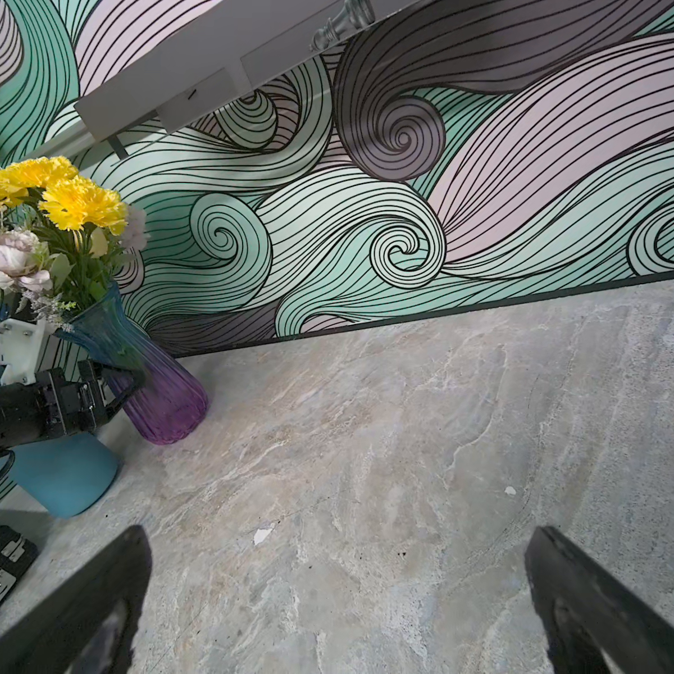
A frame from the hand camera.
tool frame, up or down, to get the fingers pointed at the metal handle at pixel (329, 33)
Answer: Go up.
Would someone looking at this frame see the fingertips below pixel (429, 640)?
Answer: No.
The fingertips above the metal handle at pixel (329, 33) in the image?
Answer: No.
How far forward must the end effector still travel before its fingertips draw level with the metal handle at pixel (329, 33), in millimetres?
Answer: About 299 mm, forward only.
